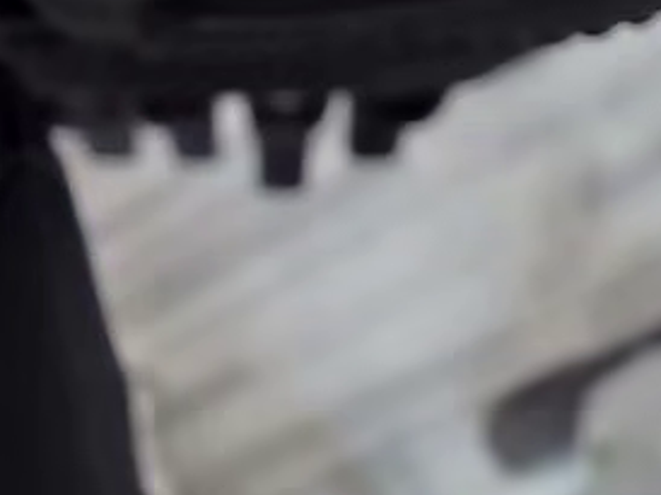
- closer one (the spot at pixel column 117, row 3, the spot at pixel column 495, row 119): the spot at pixel column 117, row 3
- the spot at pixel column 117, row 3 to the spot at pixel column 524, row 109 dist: 563 millimeters
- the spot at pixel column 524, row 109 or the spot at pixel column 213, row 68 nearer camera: the spot at pixel column 213, row 68
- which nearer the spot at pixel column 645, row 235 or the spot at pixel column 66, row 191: the spot at pixel column 66, row 191
